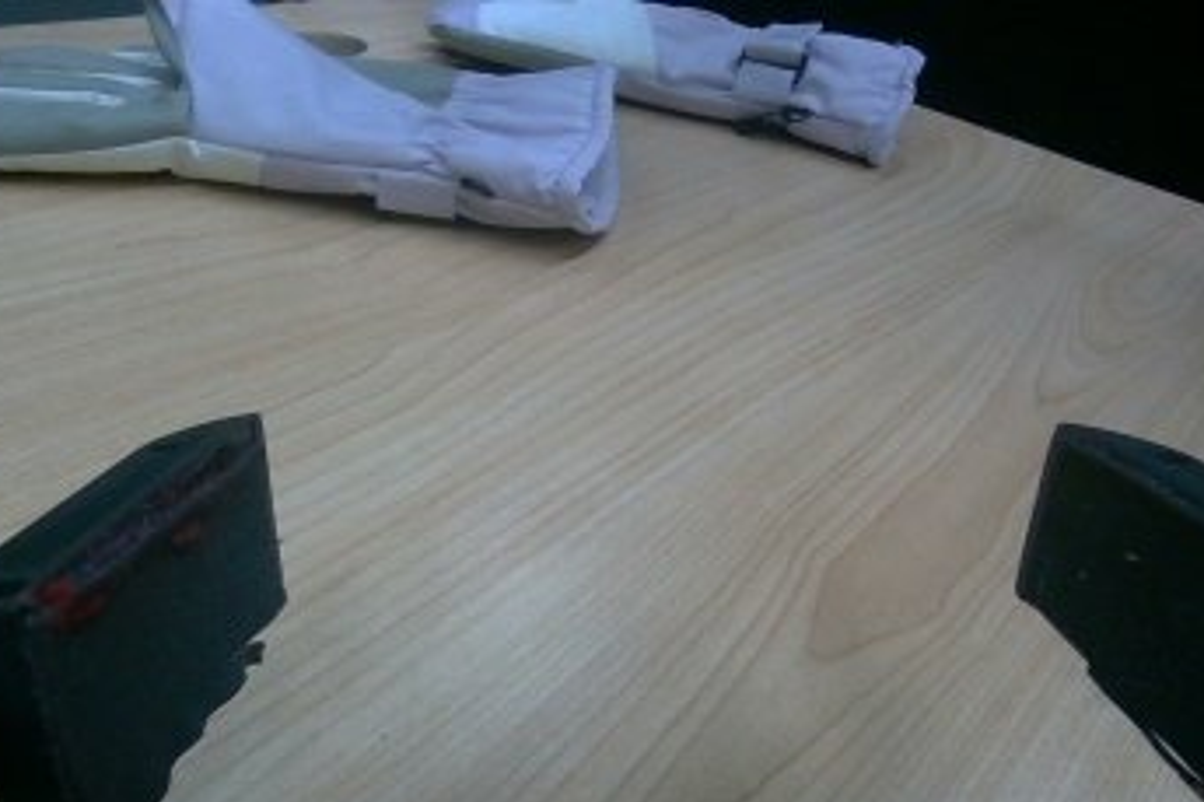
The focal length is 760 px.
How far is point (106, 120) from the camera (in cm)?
25.2
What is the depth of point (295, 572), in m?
0.150
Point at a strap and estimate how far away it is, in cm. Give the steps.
Pixel: (775, 54)
Edges: (748, 48), (803, 70)
Size in pixels = sqrt((803 - 748)^2 + (70 - 48)^2) = 59 px
Physical size: about 2.8 cm
Distance from the camera = focal length * physical size / size in pixels = 760 * 2.8 / 59 = 36.1 cm
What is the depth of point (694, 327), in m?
0.237
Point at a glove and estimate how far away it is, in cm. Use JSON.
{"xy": [253, 113], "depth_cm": 25.2}
